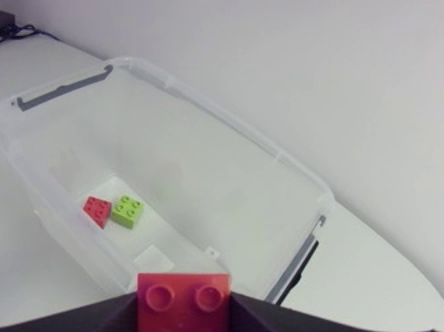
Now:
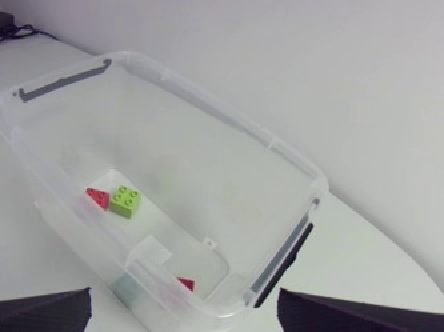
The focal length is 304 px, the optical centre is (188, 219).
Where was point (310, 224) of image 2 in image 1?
[315, 242]
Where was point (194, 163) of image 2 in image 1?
[197, 172]
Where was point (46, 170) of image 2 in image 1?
[45, 186]
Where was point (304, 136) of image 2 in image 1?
[309, 142]
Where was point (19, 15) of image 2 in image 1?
[20, 15]
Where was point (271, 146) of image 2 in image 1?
[277, 158]
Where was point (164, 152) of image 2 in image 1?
[167, 160]
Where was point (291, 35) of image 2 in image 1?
[297, 39]
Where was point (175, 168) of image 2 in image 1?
[178, 177]
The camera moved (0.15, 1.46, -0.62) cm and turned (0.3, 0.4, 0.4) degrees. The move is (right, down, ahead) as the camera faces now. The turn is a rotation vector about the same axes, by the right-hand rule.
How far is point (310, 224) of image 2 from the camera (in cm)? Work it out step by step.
Same point in image 1: (315, 242)
Lens distortion: too large to triangulate
Depth by eye ≈ 23.8 cm
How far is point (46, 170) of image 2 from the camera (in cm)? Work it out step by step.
Same point in image 1: (45, 186)
Lens distortion: too large to triangulate
Depth by eye ≈ 19.8 cm
